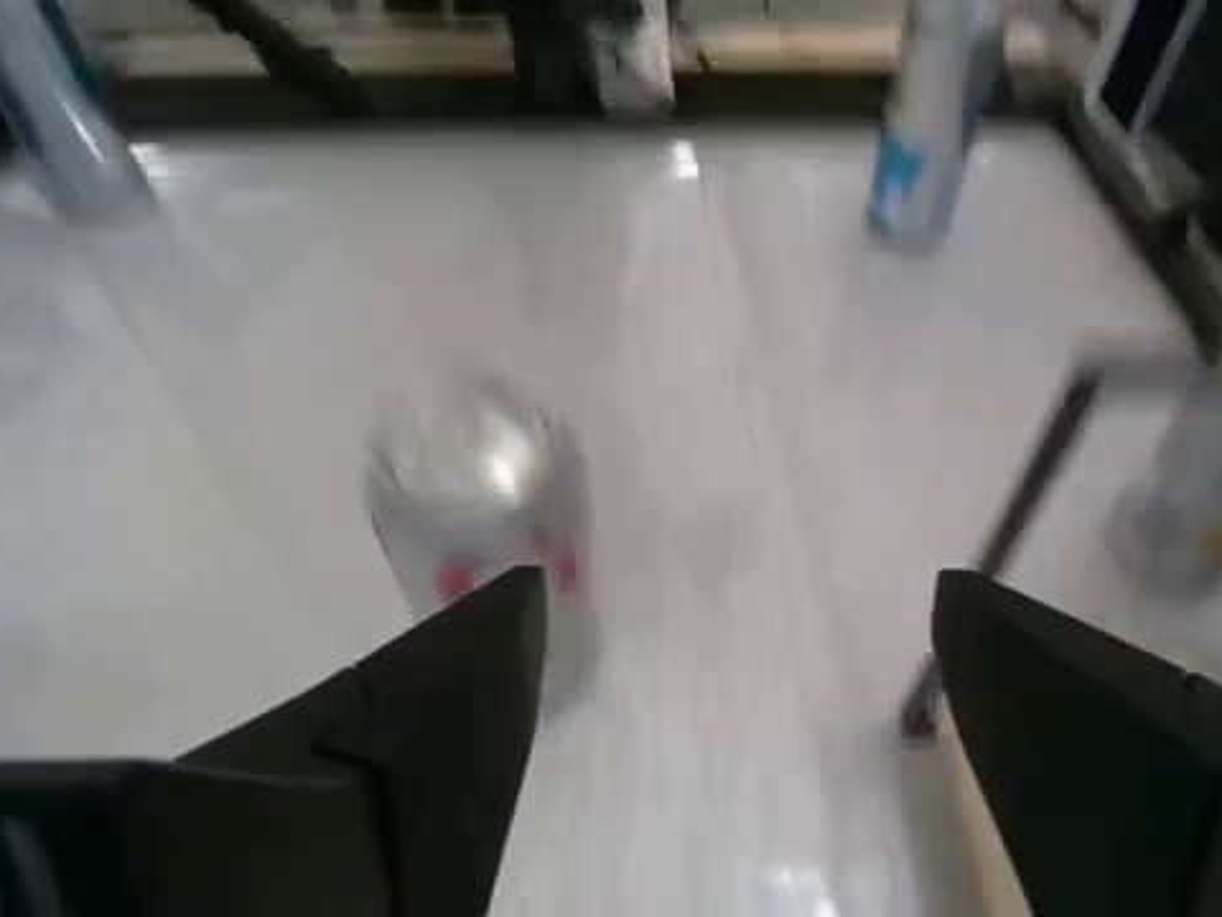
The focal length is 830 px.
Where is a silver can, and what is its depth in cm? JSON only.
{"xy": [479, 508], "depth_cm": 22.0}
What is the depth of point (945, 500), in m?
0.377
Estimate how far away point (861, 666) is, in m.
0.325
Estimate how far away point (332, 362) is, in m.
0.428
